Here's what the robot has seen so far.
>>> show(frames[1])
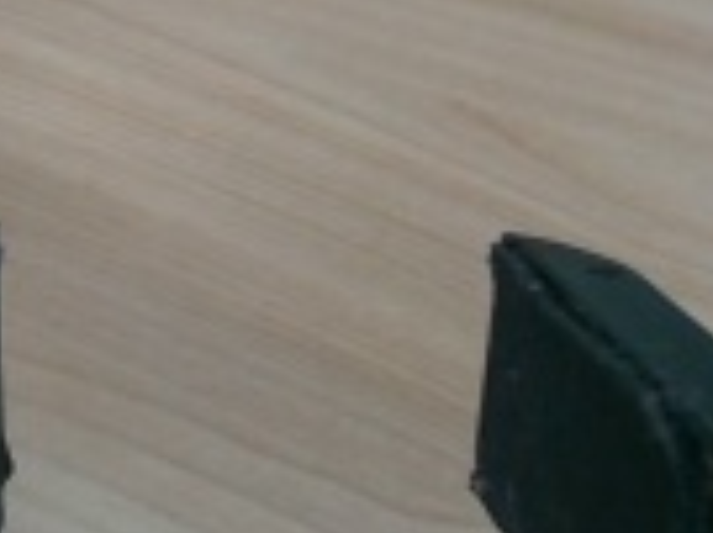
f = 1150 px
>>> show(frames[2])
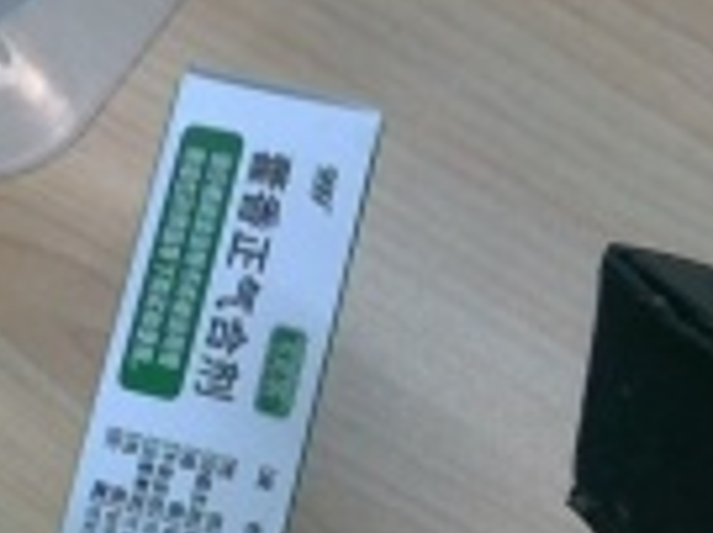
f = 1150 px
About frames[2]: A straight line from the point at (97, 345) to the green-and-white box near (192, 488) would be 100 millimetres long.
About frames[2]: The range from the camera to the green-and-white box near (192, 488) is 141 millimetres.
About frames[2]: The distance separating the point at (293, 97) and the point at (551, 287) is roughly 113 millimetres.
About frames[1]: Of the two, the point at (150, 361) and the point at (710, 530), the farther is the point at (150, 361).
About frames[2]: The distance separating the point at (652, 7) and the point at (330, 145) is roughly 138 millimetres.
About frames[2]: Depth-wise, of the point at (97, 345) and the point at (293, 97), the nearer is the point at (293, 97).
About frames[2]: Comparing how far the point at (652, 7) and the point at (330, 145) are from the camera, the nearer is the point at (330, 145).
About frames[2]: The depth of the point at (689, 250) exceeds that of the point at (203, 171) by 108 millimetres.
